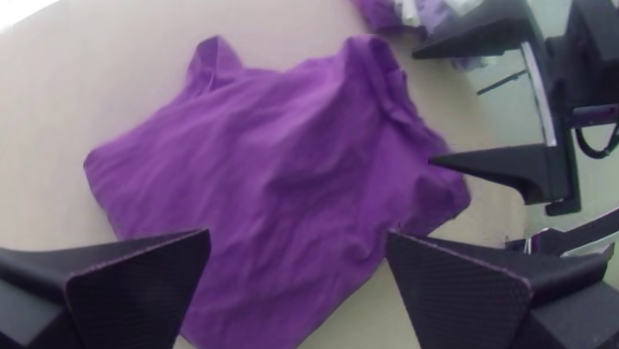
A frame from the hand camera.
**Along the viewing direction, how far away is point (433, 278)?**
7.8 centimetres

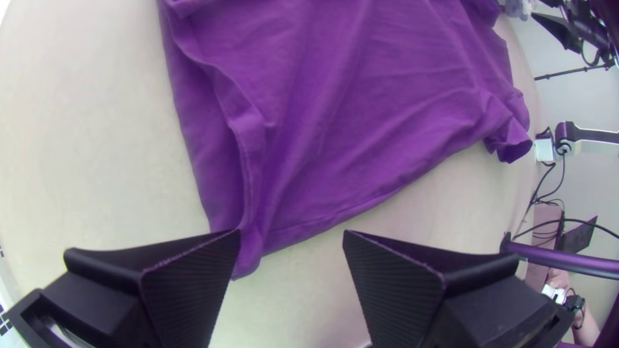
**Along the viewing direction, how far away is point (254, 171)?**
12.0 centimetres

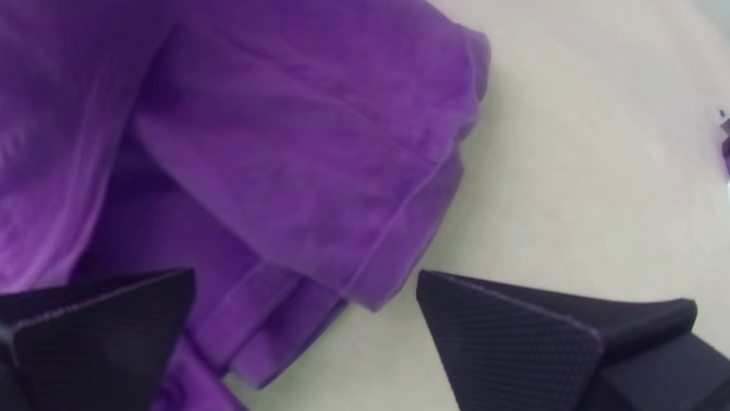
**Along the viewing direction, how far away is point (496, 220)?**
18.0 centimetres

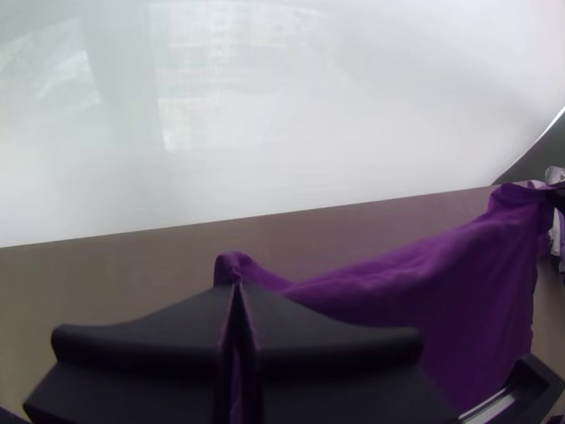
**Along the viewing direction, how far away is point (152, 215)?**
40.1 centimetres

